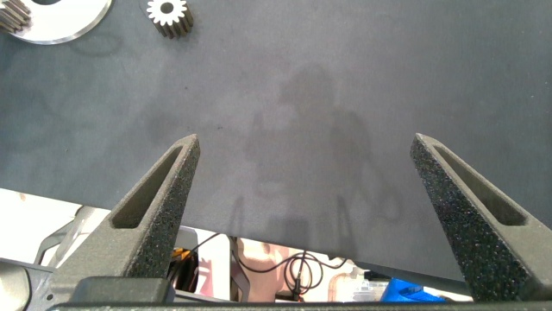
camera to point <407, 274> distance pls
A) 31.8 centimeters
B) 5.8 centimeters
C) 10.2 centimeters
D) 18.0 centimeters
A
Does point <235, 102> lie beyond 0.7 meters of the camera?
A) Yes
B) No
B
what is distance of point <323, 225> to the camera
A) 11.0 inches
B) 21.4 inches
A
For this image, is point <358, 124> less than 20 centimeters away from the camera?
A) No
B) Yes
A
